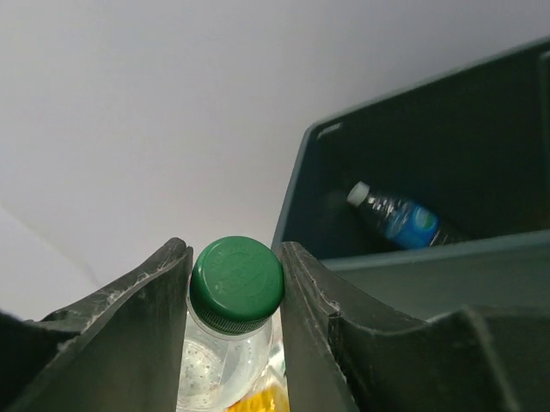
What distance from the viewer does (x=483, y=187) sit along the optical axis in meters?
0.528

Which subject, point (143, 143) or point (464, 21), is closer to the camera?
point (464, 21)

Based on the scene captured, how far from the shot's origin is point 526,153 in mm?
483

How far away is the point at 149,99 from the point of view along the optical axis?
2.040ft

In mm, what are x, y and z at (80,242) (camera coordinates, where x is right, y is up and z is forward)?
(-494, -93, 897)

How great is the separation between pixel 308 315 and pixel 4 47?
0.742 meters

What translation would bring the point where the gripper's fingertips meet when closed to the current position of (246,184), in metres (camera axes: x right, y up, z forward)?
(-0.041, 0.059, 0.577)

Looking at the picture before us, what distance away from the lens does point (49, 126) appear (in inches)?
26.60

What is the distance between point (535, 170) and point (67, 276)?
0.997 m

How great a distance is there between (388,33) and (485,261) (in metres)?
0.373

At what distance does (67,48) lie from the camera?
57.5cm

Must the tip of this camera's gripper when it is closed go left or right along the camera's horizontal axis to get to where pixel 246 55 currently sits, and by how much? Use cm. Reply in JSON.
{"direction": "left", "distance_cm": 2.8}

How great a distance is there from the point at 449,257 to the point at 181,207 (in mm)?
607

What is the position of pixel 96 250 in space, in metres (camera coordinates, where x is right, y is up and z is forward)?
(-0.458, -0.114, 0.911)

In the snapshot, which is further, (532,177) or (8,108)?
(8,108)

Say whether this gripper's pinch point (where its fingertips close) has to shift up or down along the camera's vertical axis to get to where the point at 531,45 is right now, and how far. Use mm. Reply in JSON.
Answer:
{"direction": "up", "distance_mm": 186}

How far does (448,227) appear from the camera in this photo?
1.833 feet

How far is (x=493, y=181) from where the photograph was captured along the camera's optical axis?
51.9cm

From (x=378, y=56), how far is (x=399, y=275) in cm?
36.2

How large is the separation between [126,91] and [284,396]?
563 millimetres

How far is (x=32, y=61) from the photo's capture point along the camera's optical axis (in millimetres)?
592

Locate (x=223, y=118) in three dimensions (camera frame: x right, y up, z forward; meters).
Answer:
(-0.090, 0.151, 0.632)

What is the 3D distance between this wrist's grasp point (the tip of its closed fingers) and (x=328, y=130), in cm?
40.0

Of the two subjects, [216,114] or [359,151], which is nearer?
[359,151]

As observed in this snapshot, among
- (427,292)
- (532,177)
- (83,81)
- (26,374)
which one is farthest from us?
(83,81)

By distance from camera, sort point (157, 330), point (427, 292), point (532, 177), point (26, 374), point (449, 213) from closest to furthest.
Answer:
point (26, 374) → point (157, 330) → point (427, 292) → point (532, 177) → point (449, 213)

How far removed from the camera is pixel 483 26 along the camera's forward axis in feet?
1.659
